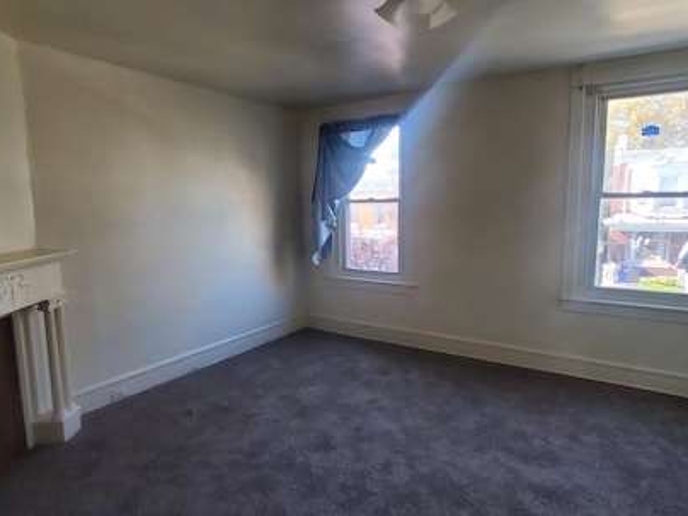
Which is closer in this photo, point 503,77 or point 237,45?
point 237,45

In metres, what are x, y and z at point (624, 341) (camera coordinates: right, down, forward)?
(1.95, 0.58, 3.03)

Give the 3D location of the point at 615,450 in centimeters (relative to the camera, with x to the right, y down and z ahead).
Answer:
(142, 101, 228)

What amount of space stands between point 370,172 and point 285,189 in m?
0.83

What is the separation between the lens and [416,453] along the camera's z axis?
2.33 meters

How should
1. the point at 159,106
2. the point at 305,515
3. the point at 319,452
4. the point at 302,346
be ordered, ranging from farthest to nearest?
the point at 302,346 > the point at 159,106 > the point at 319,452 > the point at 305,515

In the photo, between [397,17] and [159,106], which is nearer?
[397,17]

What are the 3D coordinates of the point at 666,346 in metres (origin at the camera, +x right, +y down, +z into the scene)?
(2.15, 0.59, 2.88)

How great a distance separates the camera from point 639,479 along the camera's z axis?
2.05 metres

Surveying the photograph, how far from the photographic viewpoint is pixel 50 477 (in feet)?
7.33

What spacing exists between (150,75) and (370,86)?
1.57 m

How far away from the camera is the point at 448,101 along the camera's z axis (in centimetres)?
354

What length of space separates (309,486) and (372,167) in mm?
2762

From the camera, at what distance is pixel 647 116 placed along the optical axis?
9.28 feet

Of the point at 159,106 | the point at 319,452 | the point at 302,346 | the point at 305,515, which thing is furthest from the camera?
the point at 302,346

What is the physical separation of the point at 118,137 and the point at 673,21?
129 inches

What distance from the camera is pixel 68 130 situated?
8.96ft

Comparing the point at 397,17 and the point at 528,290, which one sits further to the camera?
the point at 528,290

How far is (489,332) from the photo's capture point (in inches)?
141

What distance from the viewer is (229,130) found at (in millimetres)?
3689

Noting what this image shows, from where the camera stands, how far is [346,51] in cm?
267

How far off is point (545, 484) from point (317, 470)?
108 cm

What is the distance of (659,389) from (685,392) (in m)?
0.14
